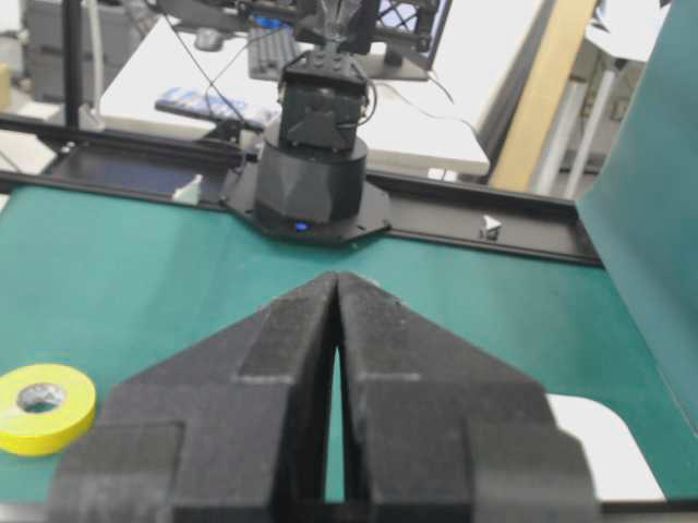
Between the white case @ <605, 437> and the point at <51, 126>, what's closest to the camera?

That would be the white case @ <605, 437>.

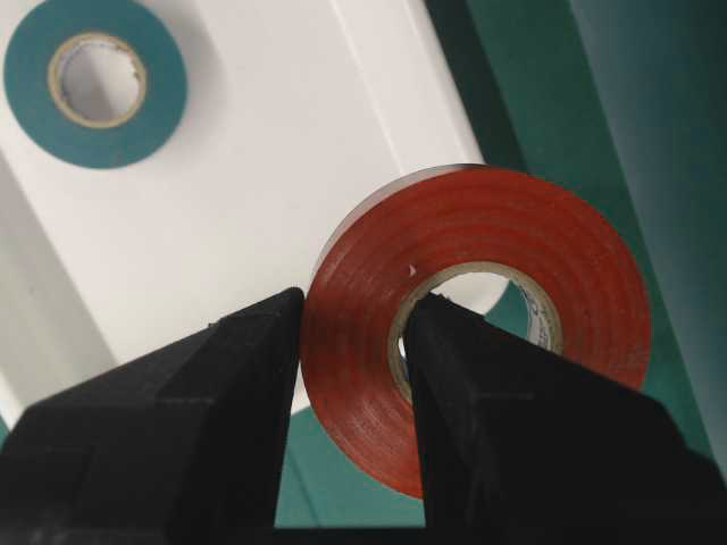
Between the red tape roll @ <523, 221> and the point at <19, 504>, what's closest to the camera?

That would be the point at <19, 504>.

